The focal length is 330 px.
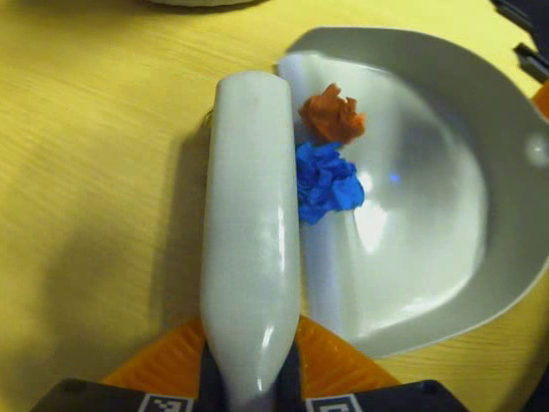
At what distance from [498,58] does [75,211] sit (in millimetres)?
396

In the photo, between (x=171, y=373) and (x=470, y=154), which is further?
(x=470, y=154)

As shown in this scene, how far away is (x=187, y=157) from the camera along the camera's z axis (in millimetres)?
184

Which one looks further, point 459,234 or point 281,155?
point 459,234

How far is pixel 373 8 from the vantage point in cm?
22.2

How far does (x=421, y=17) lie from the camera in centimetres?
22.7

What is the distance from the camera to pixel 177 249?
17.5 cm

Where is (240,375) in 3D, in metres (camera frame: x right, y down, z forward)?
(-0.010, 0.068, 0.097)

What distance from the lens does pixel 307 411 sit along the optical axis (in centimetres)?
7.0

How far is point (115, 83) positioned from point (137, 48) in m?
0.038

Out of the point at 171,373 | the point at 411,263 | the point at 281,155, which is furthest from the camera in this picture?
the point at 411,263

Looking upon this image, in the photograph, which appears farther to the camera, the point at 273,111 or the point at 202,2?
the point at 202,2

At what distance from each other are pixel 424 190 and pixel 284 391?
6.50 inches

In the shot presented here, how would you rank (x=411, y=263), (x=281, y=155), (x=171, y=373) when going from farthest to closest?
(x=411, y=263) > (x=281, y=155) > (x=171, y=373)

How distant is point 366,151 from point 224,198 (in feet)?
0.373

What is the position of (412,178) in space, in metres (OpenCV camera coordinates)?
(0.092, -0.019, 0.197)

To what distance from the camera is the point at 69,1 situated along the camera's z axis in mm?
194

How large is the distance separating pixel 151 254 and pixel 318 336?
107mm

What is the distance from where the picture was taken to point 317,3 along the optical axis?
21.7 cm

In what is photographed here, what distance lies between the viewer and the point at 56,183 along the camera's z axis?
171 mm

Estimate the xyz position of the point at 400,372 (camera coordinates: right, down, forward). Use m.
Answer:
(0.088, 0.131, 0.180)

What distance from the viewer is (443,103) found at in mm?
208
